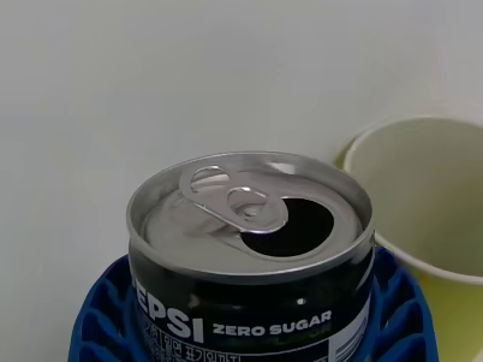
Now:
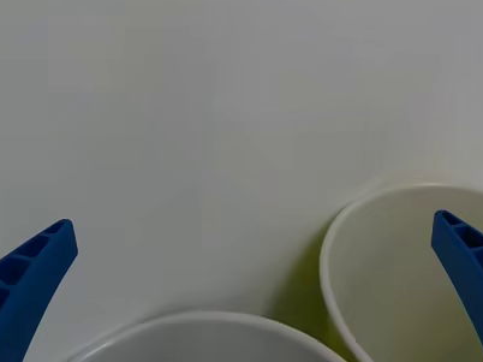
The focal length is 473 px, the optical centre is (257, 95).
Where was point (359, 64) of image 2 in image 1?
[367, 33]
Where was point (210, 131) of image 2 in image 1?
[265, 89]
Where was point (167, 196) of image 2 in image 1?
[239, 133]
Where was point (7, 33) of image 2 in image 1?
[152, 43]
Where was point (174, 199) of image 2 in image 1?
[243, 134]
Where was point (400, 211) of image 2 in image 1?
[400, 137]
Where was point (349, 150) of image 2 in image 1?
[360, 95]
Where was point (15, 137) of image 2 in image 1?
[155, 103]
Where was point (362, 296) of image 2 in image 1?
[371, 198]
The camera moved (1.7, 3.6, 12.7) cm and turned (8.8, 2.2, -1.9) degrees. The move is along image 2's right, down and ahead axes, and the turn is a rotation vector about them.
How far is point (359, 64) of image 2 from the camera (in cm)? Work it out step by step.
Same point in image 1: (367, 33)
Lens distortion: small
Without the rotation = (367, 33) rotated by (-8.8, -2.2, 1.9) degrees = (348, 110)
Parallax in y = 110 - 64 = 46 px
Pixels from centre = 110 - 95 = 15 px
Depth = (focal length × move down - pixels from centre × move ahead) / parallax = (473 × 3.6 - 15 × 12.7) / 46 = (1702.8 - 190.5) / 46 = 1512.3 / 46 = 32.9 cm
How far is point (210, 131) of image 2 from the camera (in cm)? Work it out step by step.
Same point in image 1: (265, 89)
Lens distortion: small
Without the rotation = (265, 89) rotated by (-8.8, -2.2, 1.9) degrees = (246, 162)
Parallax in x = 246 - 210 = 36 px
Pixels from centre = 246 - 257 = -11 px
Depth = (focal length × move right - pixels from centre × move ahead) / parallax = (473 × 1.7 - (-11) × 12.7) / 36 = (804.1 - (-139.7)) / 36 = 943.8 / 36 = 26.2 cm
